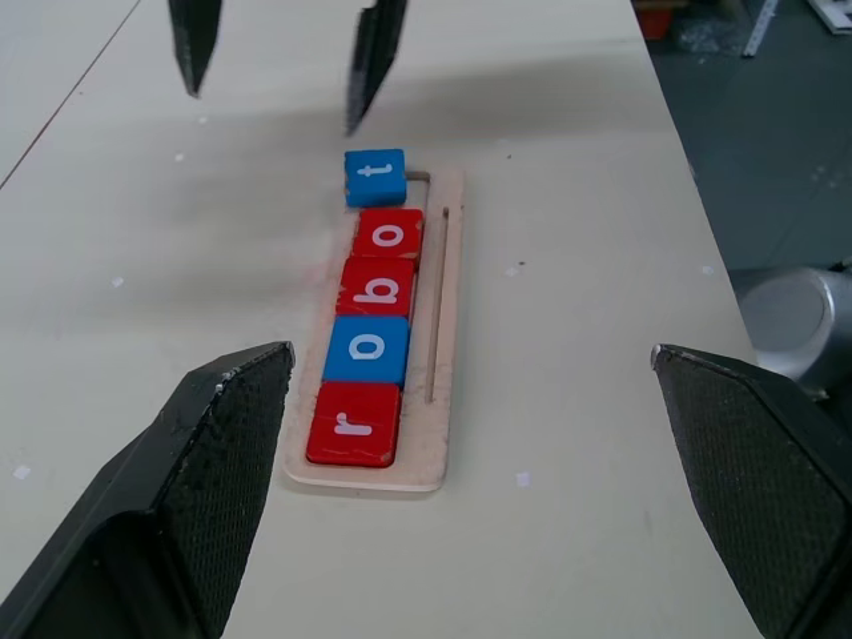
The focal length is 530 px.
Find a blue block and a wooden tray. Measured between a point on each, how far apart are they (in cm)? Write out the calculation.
Blue block: at (377, 183), depth ≈ 25.1 cm
Wooden tray: at (418, 469), depth ≈ 18.4 cm
Gap across the image ≈ 12.0 cm
Depth gap = 25.1 - 18.4 = 6.7 cm
Straight-line distance = sqrt(gap across the image^2 + depth gap^2) = sqrt(12.0^2 + 6.7^2) = 13.7 cm
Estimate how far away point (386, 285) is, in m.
0.225
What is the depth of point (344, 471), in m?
0.185
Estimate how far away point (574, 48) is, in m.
0.337
